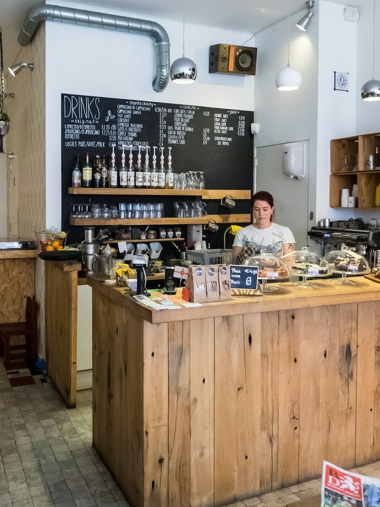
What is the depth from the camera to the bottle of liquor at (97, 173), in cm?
500.4
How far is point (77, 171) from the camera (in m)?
4.93
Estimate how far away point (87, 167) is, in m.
4.94
